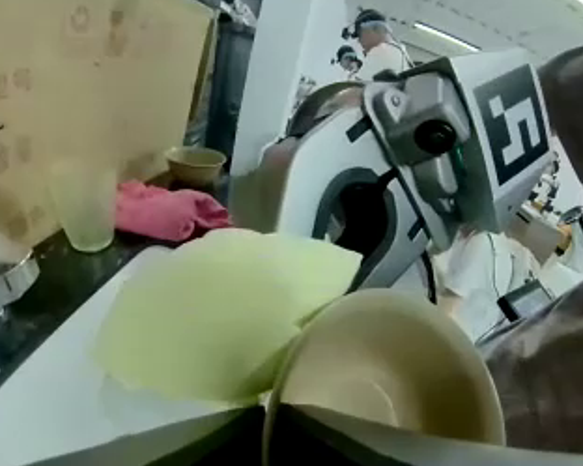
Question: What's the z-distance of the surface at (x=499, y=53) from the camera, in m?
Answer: 0.113 meters.

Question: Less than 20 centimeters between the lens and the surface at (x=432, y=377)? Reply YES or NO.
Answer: YES.

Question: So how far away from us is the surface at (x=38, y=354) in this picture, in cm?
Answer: 17.6 centimeters.

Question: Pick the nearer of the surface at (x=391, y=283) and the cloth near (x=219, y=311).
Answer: The cloth near (x=219, y=311).

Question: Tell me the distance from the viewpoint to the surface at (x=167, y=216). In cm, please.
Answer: 33.2 centimeters.

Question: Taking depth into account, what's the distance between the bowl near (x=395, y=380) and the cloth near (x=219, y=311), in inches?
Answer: 4.2 inches.

